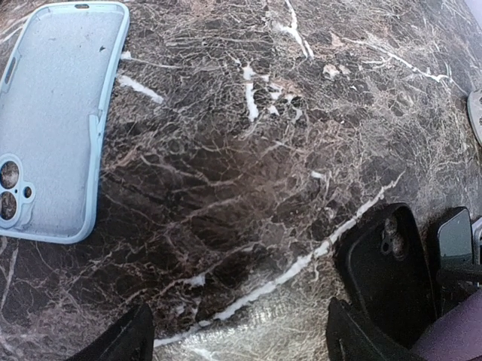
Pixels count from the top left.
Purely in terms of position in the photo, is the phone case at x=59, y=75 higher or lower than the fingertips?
The phone case at x=59, y=75 is higher in the photo.
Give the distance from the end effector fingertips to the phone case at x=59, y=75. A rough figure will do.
16 centimetres from the fingertips.
